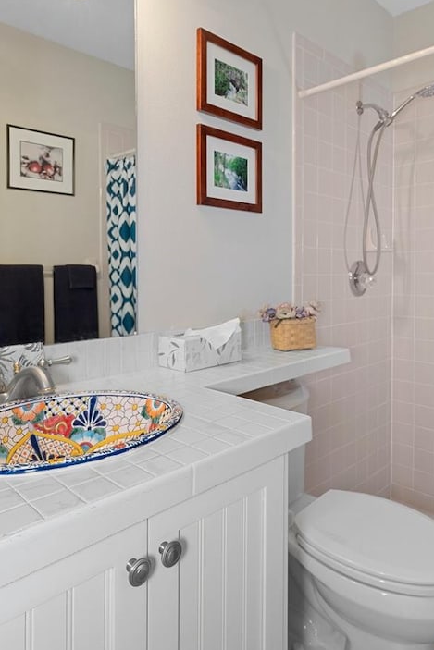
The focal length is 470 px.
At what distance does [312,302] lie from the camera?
177cm

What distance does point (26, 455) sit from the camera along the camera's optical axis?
3.13 feet

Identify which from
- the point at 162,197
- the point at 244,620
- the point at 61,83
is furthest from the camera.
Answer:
the point at 162,197

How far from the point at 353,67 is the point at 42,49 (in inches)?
63.5

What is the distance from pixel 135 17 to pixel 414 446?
7.57ft

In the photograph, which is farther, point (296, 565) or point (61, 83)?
point (296, 565)

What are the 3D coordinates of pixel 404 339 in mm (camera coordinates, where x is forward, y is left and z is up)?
(2489, -987, -69)

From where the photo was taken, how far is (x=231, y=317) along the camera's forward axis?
1641 mm

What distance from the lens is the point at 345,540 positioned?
4.23ft

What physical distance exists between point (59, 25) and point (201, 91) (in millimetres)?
469

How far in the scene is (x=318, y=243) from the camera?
1994 millimetres

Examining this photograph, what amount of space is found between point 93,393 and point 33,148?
60cm

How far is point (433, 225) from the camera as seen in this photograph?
90.8 inches

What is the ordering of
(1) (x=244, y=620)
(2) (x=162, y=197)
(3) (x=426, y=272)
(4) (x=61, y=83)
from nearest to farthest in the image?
1. (1) (x=244, y=620)
2. (4) (x=61, y=83)
3. (2) (x=162, y=197)
4. (3) (x=426, y=272)

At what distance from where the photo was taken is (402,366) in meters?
2.51

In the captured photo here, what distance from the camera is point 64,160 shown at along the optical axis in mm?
1144

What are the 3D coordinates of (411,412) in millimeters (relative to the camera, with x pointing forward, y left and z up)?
(2491, -1005, -445)

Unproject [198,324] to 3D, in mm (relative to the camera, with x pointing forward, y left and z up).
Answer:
(1525, 61, 7)

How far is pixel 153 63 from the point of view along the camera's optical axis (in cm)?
130

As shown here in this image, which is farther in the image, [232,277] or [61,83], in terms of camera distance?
[232,277]

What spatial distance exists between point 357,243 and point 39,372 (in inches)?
66.6

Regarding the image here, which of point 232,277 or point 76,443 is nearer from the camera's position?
point 76,443

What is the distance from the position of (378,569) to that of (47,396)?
2.87 feet
